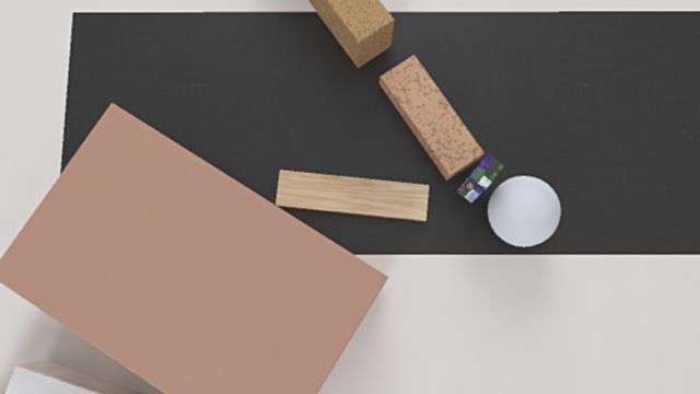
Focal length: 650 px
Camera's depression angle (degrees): 80
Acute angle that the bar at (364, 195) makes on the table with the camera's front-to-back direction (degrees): 83
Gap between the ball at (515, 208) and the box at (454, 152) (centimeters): 2.7
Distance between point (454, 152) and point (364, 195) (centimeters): 7.7
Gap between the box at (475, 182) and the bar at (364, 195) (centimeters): 2.3
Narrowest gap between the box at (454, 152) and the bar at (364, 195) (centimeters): 1.5
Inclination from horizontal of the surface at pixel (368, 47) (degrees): 90
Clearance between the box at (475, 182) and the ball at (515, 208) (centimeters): 0.7
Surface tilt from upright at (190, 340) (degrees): 90
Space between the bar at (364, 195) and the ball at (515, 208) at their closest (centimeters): 4.7
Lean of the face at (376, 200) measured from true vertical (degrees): 90
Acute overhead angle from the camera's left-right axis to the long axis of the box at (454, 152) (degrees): 57
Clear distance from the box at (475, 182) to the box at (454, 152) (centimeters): 0.6
